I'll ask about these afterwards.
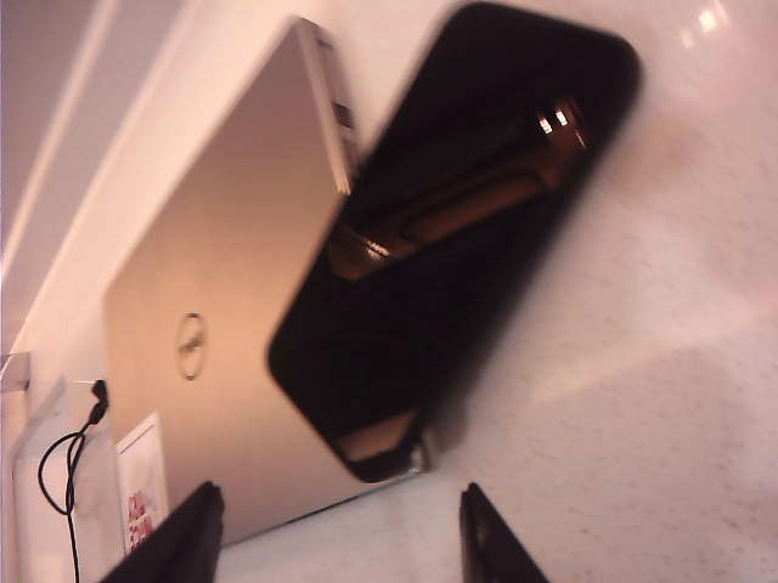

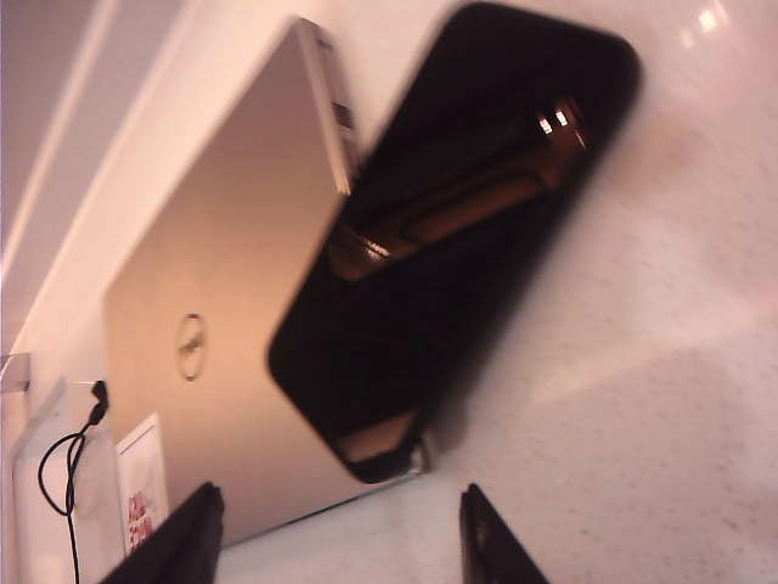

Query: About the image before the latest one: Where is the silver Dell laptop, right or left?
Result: Left.
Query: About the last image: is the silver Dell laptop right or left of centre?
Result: Left.
